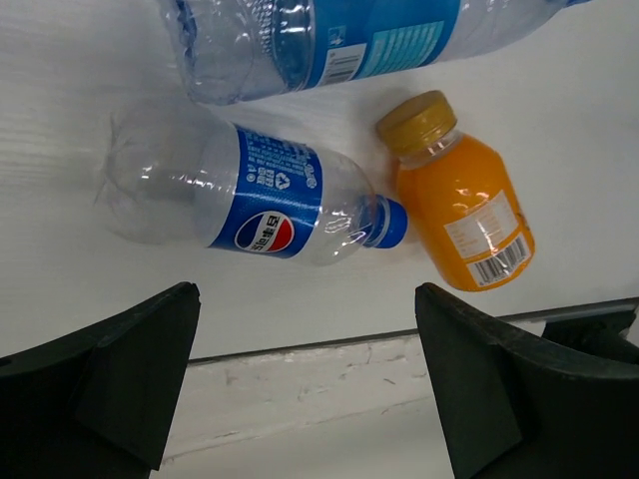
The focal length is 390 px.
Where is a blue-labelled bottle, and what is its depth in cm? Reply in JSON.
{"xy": [290, 202], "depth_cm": 16.8}
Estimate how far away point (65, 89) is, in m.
0.160
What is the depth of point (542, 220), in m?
0.349
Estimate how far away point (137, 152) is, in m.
0.173
